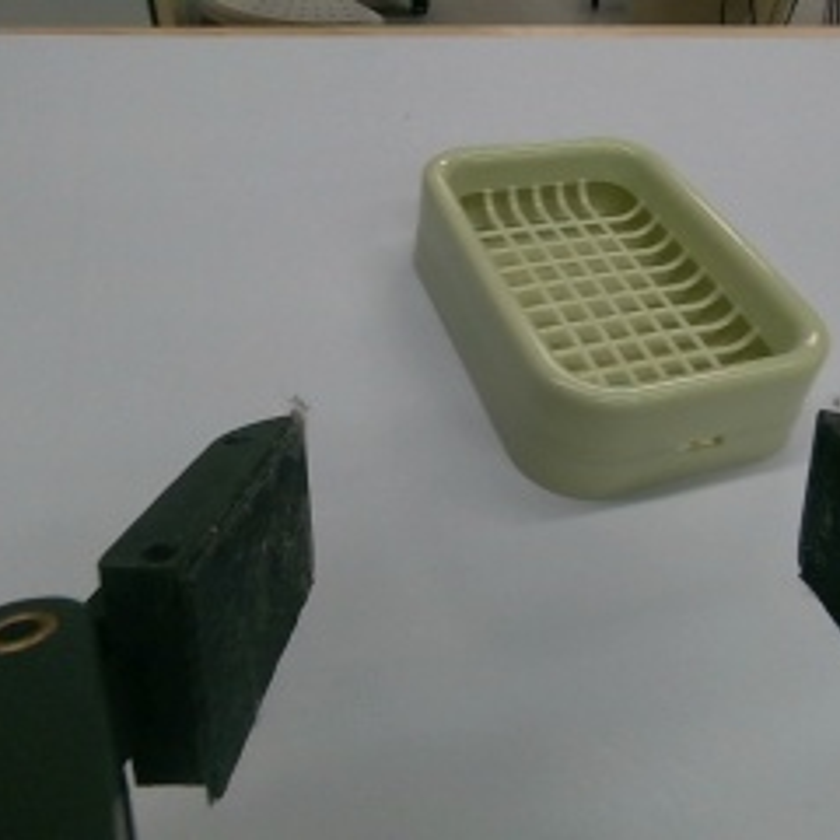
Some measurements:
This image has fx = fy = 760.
A grasp on the soap dish requires a jaw opening of about 9.0 cm.
Measured from the camera, the soap dish is 22.8 cm away.
